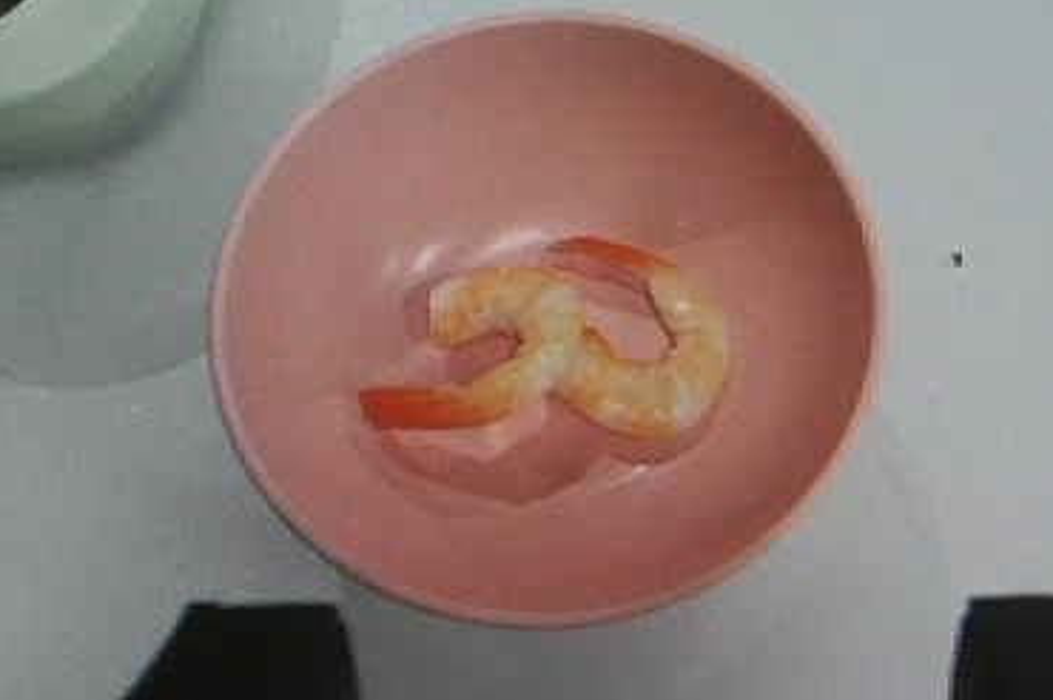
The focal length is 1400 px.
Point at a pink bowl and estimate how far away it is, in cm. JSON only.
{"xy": [496, 138], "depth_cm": 32.3}
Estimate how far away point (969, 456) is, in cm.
33.0
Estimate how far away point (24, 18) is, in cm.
30.8
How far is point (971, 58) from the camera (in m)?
0.374
